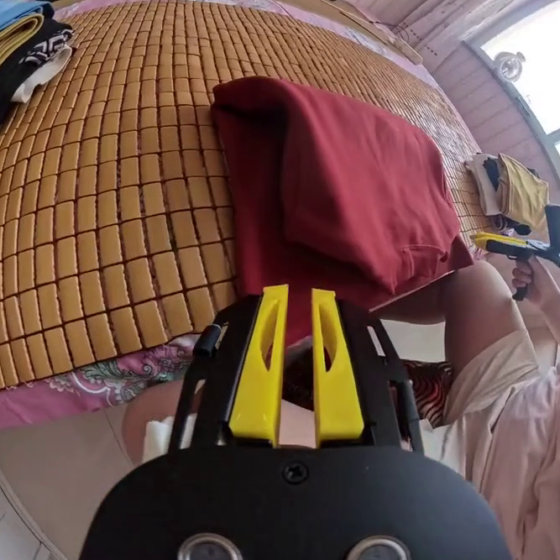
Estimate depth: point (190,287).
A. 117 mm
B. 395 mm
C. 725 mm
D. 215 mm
D. 215 mm
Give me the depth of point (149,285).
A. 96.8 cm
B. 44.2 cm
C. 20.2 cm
C. 20.2 cm
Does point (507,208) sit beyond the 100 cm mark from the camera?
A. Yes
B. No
B. No
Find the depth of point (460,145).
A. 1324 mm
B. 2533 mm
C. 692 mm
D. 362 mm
C. 692 mm
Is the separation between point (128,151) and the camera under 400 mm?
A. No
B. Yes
B. Yes
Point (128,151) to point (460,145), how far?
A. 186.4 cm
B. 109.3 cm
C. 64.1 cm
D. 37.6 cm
B. 109.3 cm
